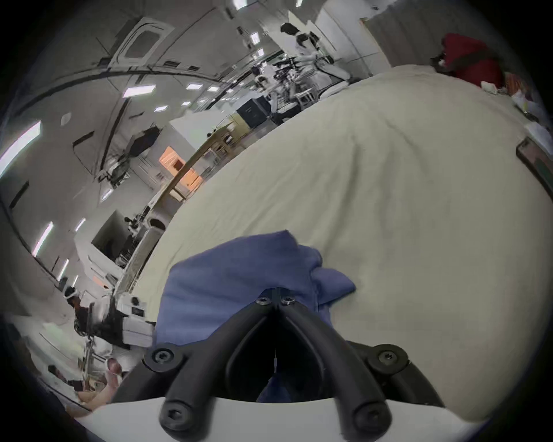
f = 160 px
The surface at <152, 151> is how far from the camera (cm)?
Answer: roughly 588.7 cm
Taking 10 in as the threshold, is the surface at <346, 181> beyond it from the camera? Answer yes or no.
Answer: no
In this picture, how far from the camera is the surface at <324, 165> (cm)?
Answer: roughly 25.1 cm
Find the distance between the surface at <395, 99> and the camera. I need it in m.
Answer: roughly 0.250 m
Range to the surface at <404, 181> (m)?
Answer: roughly 0.135 m
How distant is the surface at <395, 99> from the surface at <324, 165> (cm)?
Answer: roughly 29.0 cm
